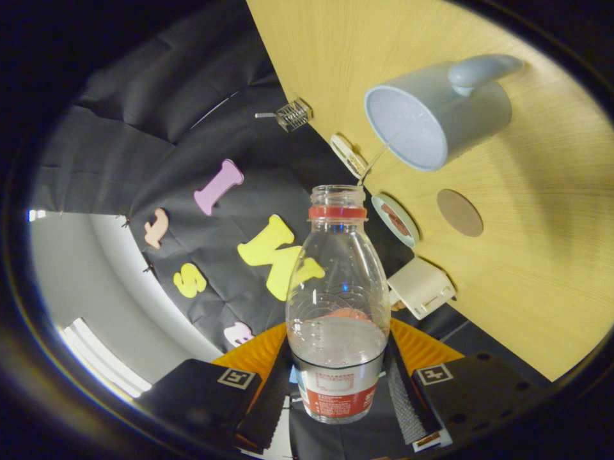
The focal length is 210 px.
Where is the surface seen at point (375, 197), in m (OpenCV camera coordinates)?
(0.188, -0.106, 0.542)

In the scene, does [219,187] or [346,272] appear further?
[219,187]

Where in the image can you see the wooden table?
(546, 256)

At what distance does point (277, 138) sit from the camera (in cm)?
84.1

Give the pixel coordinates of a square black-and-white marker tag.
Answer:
(236, 378)

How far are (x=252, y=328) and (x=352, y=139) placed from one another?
97.6 cm

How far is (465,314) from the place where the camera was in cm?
52.7

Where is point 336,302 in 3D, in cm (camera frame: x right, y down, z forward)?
(1.4, 4.2, 9.7)

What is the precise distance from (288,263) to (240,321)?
0.437m

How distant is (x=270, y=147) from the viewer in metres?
0.845

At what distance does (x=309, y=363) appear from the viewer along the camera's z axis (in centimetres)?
9.4

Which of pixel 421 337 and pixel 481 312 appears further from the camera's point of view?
pixel 481 312

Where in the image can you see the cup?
(437,115)

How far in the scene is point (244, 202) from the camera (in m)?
0.859

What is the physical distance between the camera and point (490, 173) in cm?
14.5

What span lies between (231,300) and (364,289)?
94.6cm

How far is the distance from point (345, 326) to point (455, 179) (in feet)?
0.841

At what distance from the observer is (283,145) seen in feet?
2.750

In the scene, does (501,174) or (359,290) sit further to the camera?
(501,174)

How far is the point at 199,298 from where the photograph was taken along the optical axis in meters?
0.910
